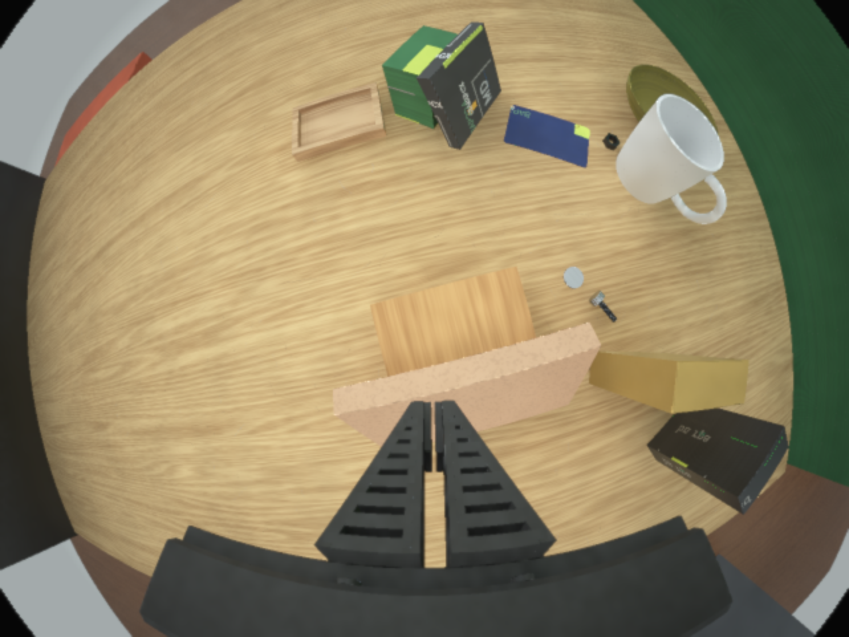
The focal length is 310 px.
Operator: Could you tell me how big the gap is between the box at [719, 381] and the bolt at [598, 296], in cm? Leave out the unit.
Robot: 2.5
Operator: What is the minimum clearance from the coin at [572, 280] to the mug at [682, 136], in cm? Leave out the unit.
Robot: 10.6
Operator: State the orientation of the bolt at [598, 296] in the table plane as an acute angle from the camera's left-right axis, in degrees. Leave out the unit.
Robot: 46
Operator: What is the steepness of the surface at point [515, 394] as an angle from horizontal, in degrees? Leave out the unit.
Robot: 56
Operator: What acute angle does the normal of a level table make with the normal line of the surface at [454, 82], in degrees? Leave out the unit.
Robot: 72
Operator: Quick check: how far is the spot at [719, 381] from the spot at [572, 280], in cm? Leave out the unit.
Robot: 15.0
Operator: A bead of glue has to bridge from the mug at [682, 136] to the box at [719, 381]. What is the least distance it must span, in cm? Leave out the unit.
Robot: 12.7
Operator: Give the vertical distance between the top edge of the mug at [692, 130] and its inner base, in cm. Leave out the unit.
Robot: 9.0
